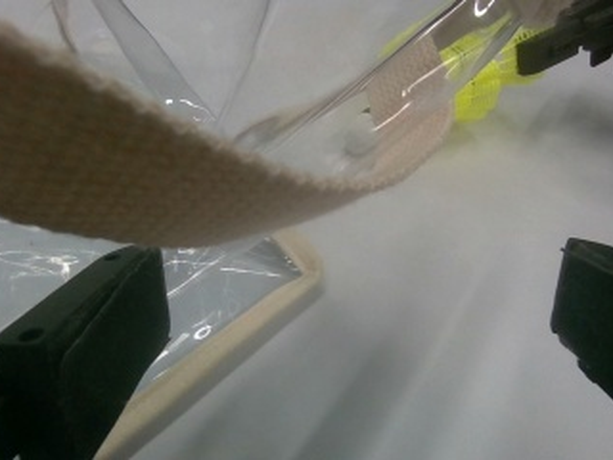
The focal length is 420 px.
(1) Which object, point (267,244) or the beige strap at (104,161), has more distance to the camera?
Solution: Point (267,244)
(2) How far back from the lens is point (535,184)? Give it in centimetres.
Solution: 26.7 cm
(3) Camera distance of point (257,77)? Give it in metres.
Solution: 0.307 m
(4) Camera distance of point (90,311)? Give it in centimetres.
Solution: 6.5 cm
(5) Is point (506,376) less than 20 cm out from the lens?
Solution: Yep
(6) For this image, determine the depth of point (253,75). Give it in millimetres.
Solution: 308 mm
